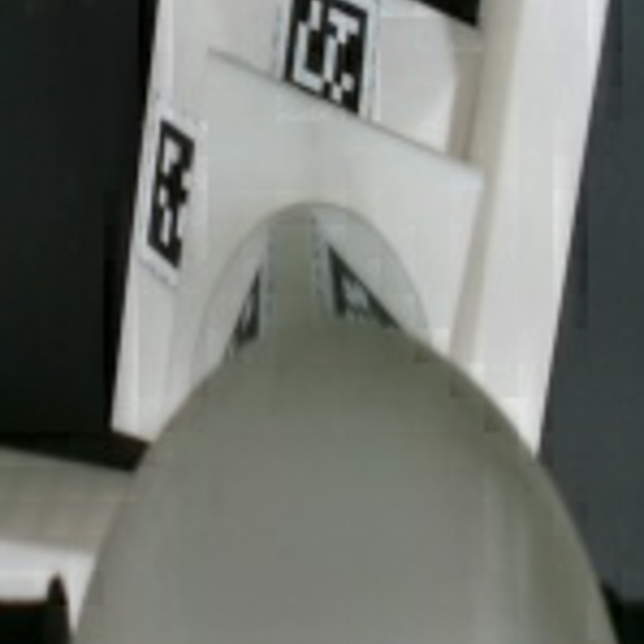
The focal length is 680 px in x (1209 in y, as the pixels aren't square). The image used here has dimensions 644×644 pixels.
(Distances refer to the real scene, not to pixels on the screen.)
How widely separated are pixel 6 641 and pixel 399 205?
81 millimetres

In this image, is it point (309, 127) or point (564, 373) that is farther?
point (564, 373)

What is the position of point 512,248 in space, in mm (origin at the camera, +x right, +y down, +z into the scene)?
(47, -10, 171)

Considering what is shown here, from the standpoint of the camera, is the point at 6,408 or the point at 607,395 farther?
the point at 607,395

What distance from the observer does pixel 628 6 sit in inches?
7.67

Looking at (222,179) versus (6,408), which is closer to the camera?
(222,179)

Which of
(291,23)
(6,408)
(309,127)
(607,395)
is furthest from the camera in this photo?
(607,395)

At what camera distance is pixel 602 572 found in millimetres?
226

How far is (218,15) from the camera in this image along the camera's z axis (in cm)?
17.1

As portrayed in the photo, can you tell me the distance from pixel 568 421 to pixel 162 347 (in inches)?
4.85

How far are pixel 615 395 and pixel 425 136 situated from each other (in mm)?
83

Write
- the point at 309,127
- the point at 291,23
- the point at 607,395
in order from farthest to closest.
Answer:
the point at 607,395 > the point at 291,23 > the point at 309,127

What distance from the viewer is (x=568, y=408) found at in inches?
8.42

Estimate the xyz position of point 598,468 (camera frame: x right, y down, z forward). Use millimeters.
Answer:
(86, 26, 219)

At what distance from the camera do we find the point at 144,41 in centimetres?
18.1

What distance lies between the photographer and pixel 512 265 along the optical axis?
172 millimetres

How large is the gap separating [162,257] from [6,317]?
4.9 cm

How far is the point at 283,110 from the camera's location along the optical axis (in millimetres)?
128

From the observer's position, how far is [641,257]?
8.19 inches

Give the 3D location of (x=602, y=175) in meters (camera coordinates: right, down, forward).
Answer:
(0.081, -0.024, 0.202)

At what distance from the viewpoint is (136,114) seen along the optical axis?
0.18 m

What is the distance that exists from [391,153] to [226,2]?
0.06 metres

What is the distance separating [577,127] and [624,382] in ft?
0.22
